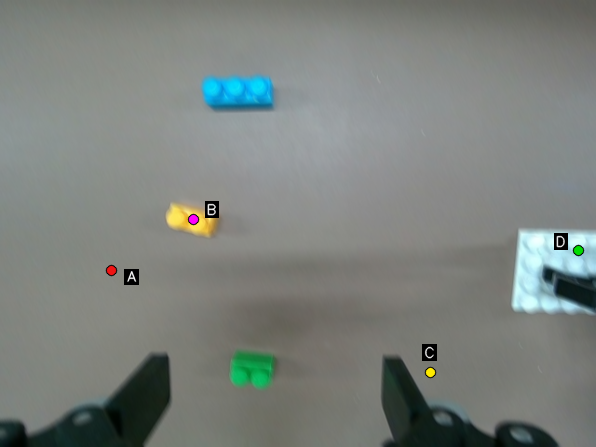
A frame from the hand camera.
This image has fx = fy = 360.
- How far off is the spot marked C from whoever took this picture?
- About 589mm.
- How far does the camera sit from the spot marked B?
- About 514mm.
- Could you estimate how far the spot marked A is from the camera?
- About 571mm.
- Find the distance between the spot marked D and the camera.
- About 548mm.
